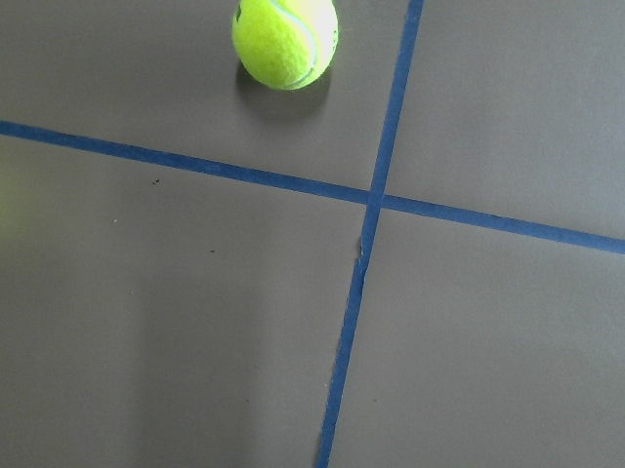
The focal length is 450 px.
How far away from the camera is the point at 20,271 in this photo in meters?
0.34

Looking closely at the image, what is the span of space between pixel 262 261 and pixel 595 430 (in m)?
0.28

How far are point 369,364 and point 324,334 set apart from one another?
40 millimetres

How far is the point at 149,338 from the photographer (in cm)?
33.8

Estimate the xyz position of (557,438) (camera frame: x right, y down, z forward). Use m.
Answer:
(0.186, 0.157, 0.340)

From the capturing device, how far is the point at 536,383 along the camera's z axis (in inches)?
13.31

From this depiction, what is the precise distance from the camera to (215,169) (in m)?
0.33

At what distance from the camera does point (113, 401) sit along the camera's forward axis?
0.34 metres

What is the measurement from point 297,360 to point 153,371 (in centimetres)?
10.9

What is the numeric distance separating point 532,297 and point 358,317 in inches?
5.11

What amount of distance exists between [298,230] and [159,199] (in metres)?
0.10

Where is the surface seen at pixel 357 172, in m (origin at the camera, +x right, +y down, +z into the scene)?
(0.033, -0.044, 0.330)

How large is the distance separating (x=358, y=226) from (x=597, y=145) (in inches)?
7.22

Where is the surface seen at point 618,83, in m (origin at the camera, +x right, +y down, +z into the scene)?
(0.222, -0.108, 0.325)

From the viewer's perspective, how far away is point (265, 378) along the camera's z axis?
13.37 inches

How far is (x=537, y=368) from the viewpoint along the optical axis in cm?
33.7

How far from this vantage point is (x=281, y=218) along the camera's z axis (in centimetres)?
33.3

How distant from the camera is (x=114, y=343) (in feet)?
1.11
